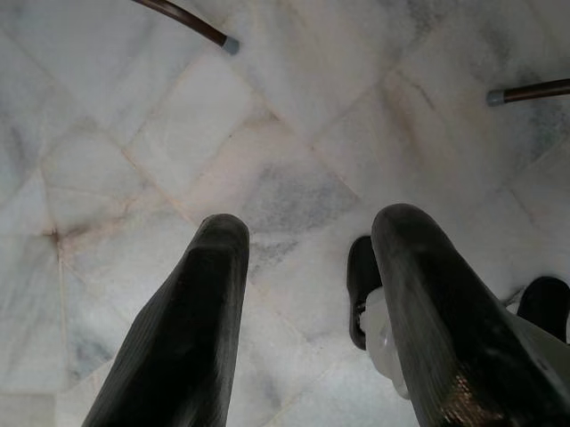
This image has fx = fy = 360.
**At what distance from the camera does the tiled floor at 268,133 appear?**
26.0 inches

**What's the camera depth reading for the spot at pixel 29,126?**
28.2 inches

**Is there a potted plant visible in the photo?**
No, there is not.

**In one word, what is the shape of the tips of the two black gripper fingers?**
Rounded

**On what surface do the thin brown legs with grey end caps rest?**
On the marble-patterned floor

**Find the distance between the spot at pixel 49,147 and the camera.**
28.0 inches

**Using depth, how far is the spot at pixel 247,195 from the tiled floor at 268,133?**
4.7 inches

